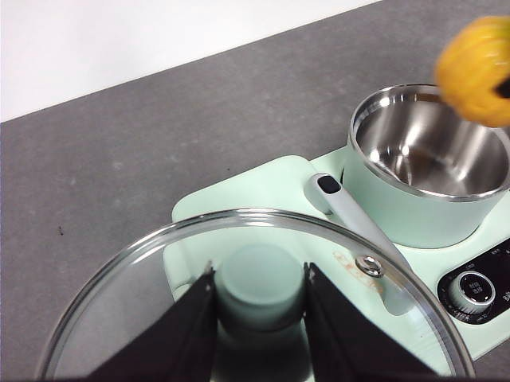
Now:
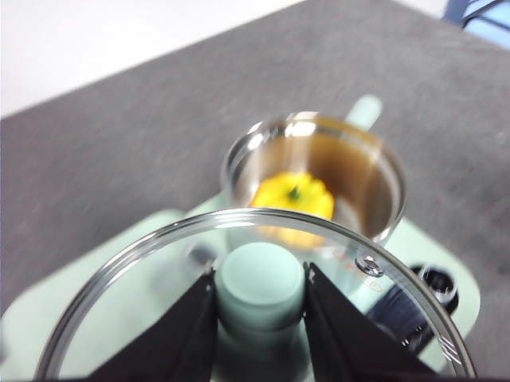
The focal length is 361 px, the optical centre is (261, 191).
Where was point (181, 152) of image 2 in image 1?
[300, 115]
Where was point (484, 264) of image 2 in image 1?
out of view
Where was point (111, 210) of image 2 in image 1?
[240, 154]
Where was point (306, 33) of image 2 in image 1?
[429, 16]
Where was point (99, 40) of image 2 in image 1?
[240, 14]
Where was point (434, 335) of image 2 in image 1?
moved
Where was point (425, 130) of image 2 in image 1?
out of view
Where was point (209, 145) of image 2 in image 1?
[326, 111]
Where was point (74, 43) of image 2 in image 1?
[221, 14]
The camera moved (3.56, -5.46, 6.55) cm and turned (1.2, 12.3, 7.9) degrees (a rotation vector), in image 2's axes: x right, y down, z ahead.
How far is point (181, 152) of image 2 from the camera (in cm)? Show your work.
In image 1: (300, 115)
Lens distortion: small
Without the rotation = (300, 115) rotated by (-1.2, -12.3, -7.9) degrees = (212, 123)
Parallax in x = 212 - 181 = 31 px
Pixels from centre = 212 - 261 = -49 px
Depth = (focal length * move right - pixels from centre * move ahead) / parallax = (361 * 3.56 - (-49) * 6.55) / 31 = (1285.16 - (-320.95)) / 31 = 1606.11 / 31 = 51.8 cm
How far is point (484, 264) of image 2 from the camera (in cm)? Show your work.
In image 1: out of view, so can't triangulate
Depth by eye ~ 42.2 cm
